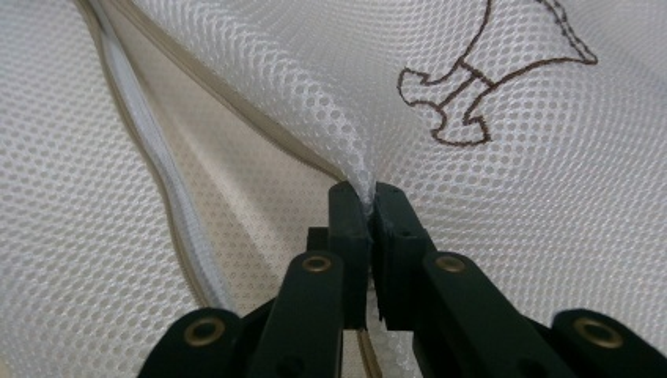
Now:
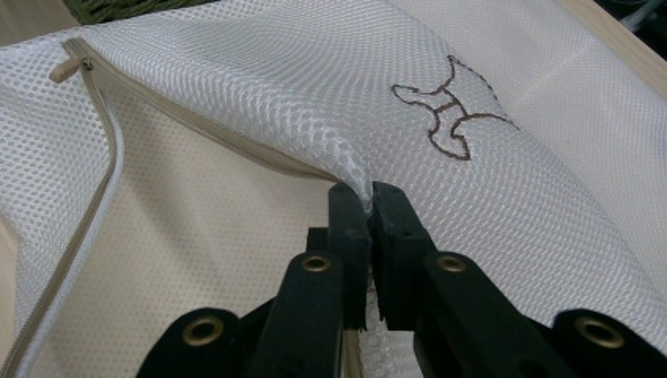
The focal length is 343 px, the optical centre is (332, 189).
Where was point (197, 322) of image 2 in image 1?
on the gripper
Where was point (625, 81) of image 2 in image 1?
out of view
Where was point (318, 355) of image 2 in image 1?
on the gripper
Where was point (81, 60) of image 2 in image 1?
out of view
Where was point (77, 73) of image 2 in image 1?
out of view
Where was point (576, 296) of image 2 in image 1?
out of view
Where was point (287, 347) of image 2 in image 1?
on the gripper
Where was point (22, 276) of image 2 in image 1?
out of view
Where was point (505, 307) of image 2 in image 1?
on the gripper
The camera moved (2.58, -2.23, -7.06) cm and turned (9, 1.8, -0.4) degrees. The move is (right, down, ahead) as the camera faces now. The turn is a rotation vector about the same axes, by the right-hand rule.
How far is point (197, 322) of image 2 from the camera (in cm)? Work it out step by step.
Same point in image 1: it moves with the camera, so can't triangulate
Depth by eye ≈ 6.1 cm
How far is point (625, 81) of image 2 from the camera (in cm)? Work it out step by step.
Same point in image 1: out of view, so can't triangulate
Depth by eye ≈ 31.4 cm
